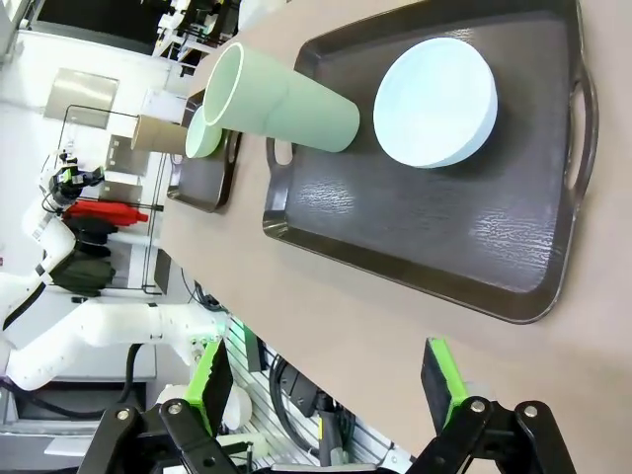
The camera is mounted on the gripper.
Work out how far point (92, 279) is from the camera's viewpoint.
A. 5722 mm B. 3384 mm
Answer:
B
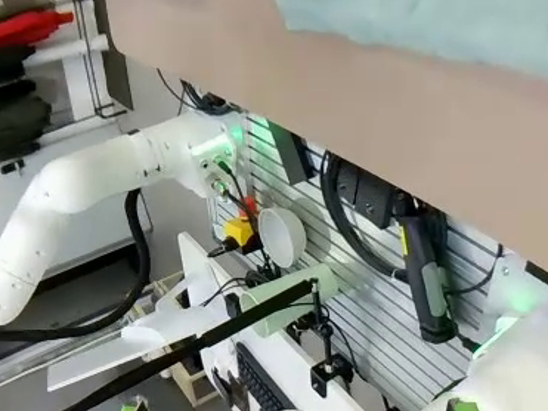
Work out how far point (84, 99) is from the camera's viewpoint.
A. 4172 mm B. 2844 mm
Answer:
A
